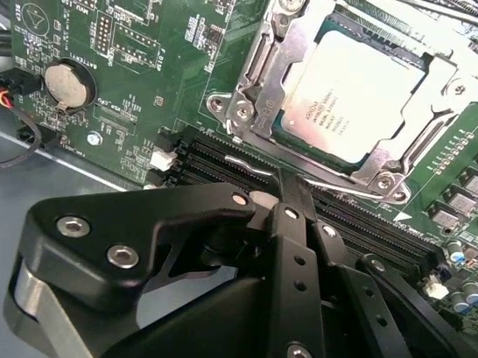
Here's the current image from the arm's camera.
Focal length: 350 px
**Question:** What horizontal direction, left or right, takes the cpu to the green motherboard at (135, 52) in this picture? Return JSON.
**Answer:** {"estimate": "left"}

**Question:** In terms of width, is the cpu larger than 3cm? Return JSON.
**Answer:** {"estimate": true}

